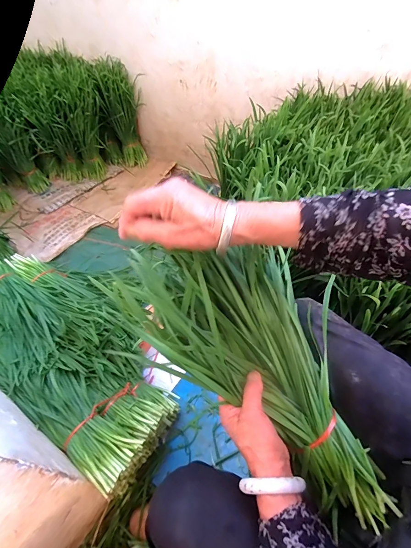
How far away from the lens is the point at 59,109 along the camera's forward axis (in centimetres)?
134.9

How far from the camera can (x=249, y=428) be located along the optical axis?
33.3cm

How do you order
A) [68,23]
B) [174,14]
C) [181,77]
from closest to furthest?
[174,14] < [181,77] < [68,23]

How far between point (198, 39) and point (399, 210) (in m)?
1.210

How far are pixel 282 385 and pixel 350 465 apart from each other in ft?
0.434

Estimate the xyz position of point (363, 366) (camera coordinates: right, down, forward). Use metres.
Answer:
(0.222, 0.130, 0.414)

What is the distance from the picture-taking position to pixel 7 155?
148.3 cm

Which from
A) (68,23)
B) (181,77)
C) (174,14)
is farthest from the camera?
(68,23)

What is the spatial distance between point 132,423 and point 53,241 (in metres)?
0.986

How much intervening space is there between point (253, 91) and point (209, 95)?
23.8 cm

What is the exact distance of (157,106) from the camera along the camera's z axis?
1467 mm

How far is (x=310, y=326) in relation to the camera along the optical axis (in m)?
0.448

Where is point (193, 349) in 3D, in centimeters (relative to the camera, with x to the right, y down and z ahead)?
(-1.4, 9.0, 35.4)

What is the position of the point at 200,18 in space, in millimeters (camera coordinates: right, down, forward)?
(-19, -912, 1052)

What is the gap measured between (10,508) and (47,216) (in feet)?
4.455

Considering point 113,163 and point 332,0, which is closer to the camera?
point 332,0

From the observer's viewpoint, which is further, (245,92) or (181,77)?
(181,77)

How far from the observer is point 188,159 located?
160.0 cm

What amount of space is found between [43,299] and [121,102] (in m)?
1.123

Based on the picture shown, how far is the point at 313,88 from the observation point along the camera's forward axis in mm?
989

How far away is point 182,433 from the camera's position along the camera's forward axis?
2.542 feet

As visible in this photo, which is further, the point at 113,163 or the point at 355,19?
the point at 113,163

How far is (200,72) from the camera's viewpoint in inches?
48.28
